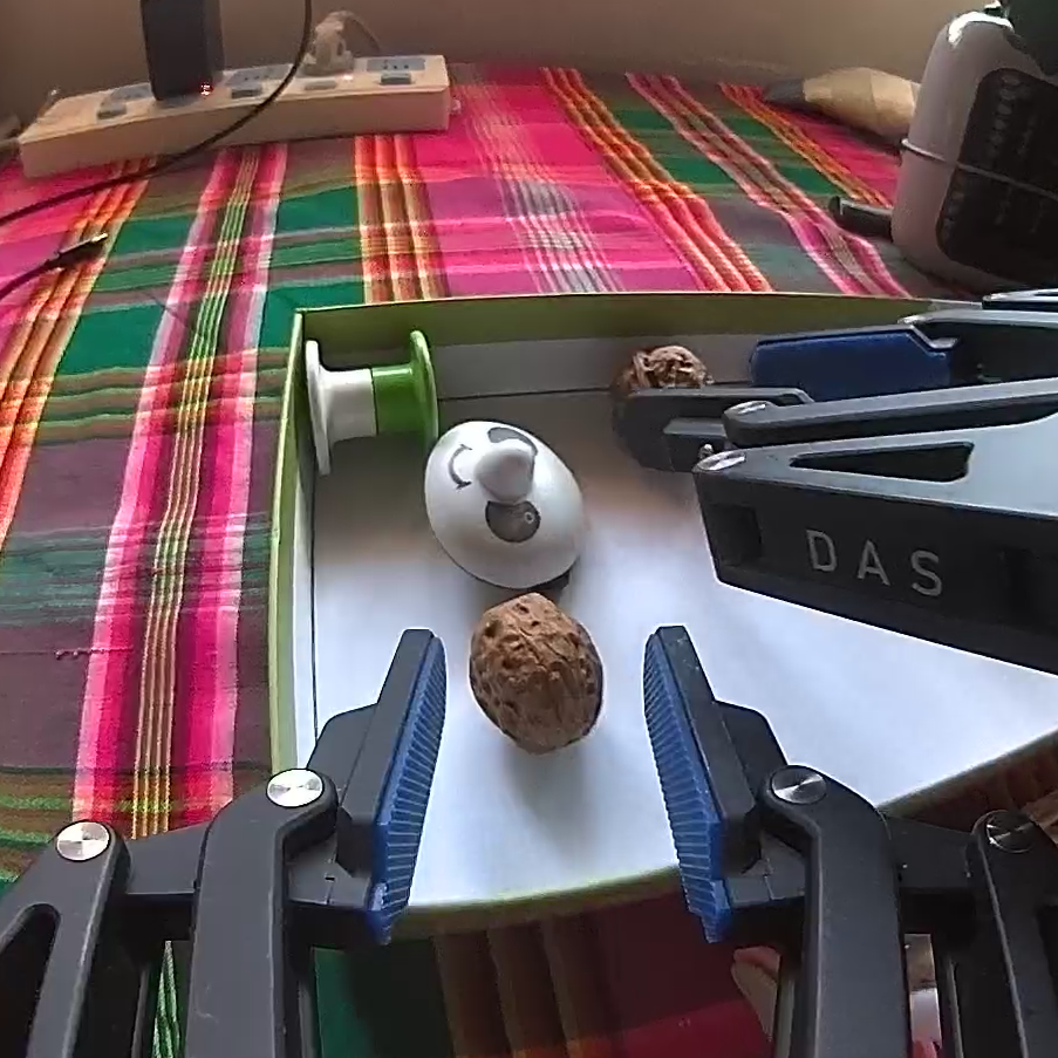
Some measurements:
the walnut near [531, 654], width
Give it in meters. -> 0.024 meters.
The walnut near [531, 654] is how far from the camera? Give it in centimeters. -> 12.5 centimeters.
